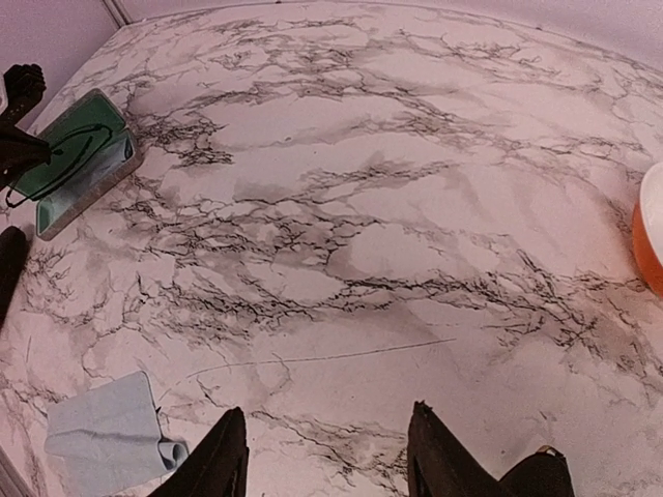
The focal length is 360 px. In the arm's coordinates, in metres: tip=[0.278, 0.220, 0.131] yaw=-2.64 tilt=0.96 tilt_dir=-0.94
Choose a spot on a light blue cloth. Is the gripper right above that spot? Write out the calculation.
Light blue cloth: at (105, 432)
Spot straight below the gripper: (363, 423)
Offset right in the image ≈ -0.203 m
Offset up in the image ≈ -0.022 m
Image right, in the arm's axes = (cos(yaw), sin(yaw)) = (cos(-2.64), sin(-2.64)) = (-0.877, -0.481)
Image up, in the arm's axes = (-sin(yaw), cos(yaw)) = (0.481, -0.877)
Move = offset right · image right + offset up · image up = -0.203 · (-0.877, -0.481) + (-0.022) · (0.481, -0.877) = (0.167, 0.117) m
Goal = tip + move = (0.278, 0.220) + (0.167, 0.117) = (0.445, 0.337) m
Distance to move = √(0.167² + 0.117²) = 0.204 m
Lined up (within 0.02 m)? 0.204 ≥ 0.02, so no
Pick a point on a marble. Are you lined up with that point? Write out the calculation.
Marble: at (371, 220)
Spot straight below the gripper: (363, 423)
Offset right in the image ≈ 0.014 m
Offset up in the image ≈ 0.143 m
Image right, in the arm's axes = (cos(yaw), sin(yaw)) = (cos(-2.64), sin(-2.64)) = (-0.877, -0.481)
Image up, in the arm's axes = (-sin(yaw), cos(yaw)) = (0.481, -0.877)
Move = offset right · image right + offset up · image up = 0.014 · (-0.877, -0.481) + 0.143 · (0.481, -0.877) = (0.057, -0.132) m
Goal = tip + move = (0.278, 0.220) + (0.057, -0.132) = (0.335, 0.088) m
Distance to move = √(0.057² + (-0.132)²) = 0.144 m
Lined up (within 0.02 m)? 0.144 ≥ 0.02, so no
